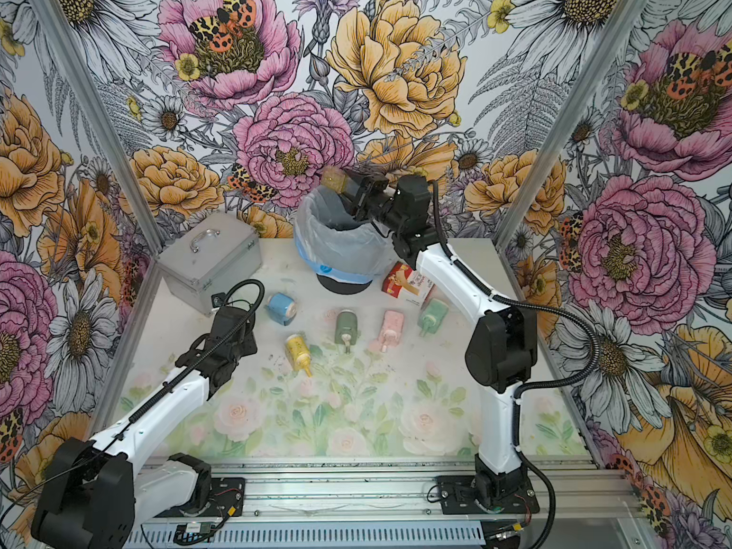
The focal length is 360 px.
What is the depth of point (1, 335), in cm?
65.3
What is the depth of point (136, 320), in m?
1.08
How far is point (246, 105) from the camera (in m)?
0.92
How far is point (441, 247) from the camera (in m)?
0.65
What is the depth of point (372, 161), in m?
1.04
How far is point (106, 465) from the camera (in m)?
0.43
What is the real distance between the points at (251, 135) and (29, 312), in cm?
65.9
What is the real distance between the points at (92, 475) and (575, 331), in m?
1.07
